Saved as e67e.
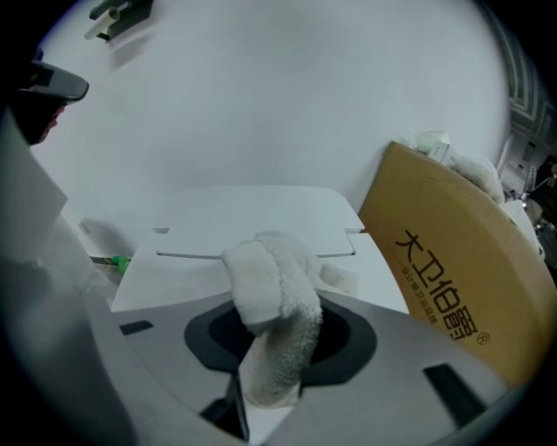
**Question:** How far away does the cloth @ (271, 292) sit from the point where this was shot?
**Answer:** Approximately 0.073 meters.

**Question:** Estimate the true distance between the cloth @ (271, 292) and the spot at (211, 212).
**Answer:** Approximately 0.195 meters.

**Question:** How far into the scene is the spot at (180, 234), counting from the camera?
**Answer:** Approximately 0.177 meters.

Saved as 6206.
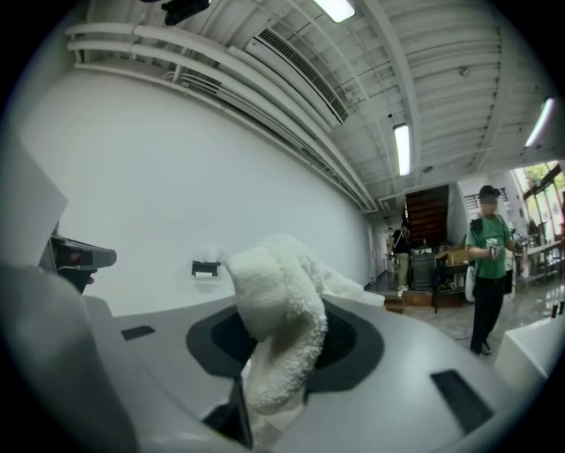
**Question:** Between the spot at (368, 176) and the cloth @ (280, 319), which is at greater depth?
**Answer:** The spot at (368, 176).

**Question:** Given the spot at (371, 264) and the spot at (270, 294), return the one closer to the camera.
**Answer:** The spot at (270, 294).

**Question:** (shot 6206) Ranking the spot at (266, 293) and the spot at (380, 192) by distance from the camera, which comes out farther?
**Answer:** The spot at (380, 192).

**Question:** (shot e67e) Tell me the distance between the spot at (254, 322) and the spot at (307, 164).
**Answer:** Approximately 0.403 meters.

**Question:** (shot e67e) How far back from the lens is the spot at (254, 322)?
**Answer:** Approximately 0.065 meters.

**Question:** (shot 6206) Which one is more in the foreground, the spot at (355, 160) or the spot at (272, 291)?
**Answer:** The spot at (272, 291).

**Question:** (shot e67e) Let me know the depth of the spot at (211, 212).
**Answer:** Approximately 0.217 meters.

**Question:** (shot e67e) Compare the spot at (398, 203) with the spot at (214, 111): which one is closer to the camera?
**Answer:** The spot at (214, 111).

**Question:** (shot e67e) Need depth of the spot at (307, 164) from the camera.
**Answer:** Approximately 0.375 meters.

